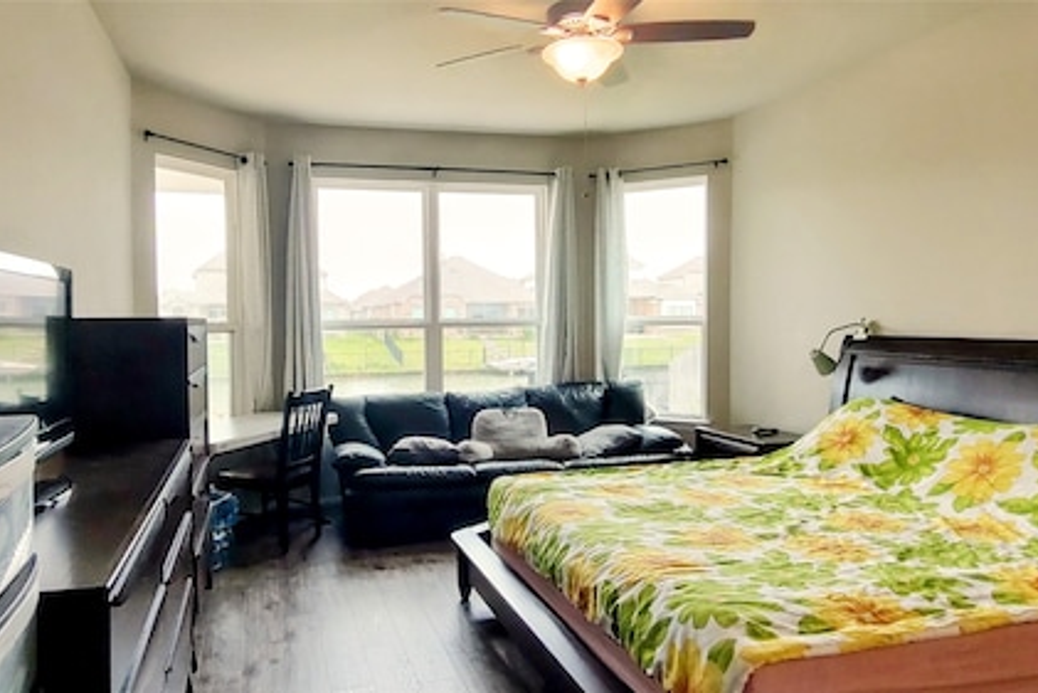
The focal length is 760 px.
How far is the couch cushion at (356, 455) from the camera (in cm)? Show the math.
Edges: (333, 461), (384, 453)
Actual size ≈ 30.7 cm
Apparent size = √((384 - 333)² + (461 - 453)²) = 52 px
Depth = focal length · actual size / apparent size = 760 · 30.7 / 52 = 448.7 cm
